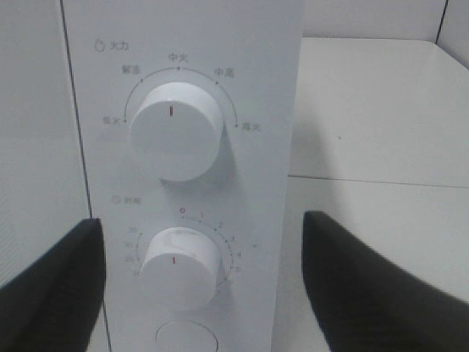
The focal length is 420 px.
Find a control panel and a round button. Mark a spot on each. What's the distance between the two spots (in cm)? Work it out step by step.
Control panel: at (258, 30), depth ≈ 16.1 cm
Round button: at (184, 339), depth ≈ 24.1 cm
Difference in the image plane ≈ 15.9 cm
Depth difference = 24.1 − 16.1 = 8.0 cm
Straight-line distance = √(difference in the image plane² + depth difference²) = √(15.9² + 8.0²) = 17.8 cm
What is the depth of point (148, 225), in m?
0.209
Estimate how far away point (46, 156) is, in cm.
20.0
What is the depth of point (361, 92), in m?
0.699
